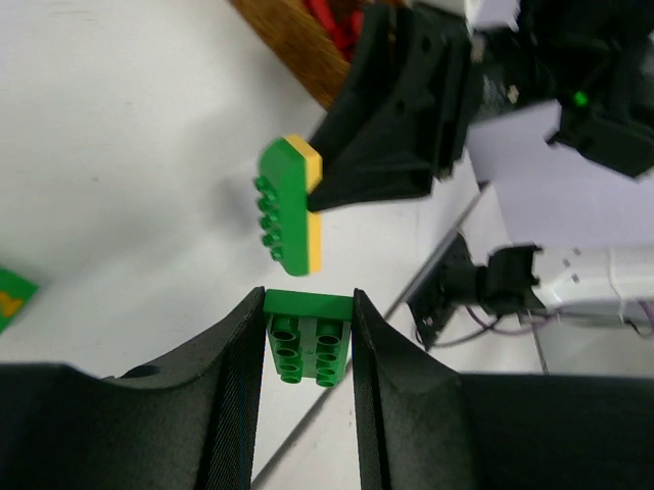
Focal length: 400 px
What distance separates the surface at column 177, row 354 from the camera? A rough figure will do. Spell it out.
Nine centimetres.
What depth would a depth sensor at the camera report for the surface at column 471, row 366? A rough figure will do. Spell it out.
Sixty-eight centimetres.
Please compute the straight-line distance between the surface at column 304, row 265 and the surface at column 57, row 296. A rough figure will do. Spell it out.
Sixteen centimetres.
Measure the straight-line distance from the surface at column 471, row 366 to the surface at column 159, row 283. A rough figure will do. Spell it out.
Fifty-six centimetres.
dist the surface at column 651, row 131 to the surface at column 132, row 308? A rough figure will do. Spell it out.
Thirty-five centimetres.
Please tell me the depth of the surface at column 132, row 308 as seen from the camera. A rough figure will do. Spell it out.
Twenty-eight centimetres.
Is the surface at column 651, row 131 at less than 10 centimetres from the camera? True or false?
False.
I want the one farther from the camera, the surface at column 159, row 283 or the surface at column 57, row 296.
The surface at column 159, row 283.
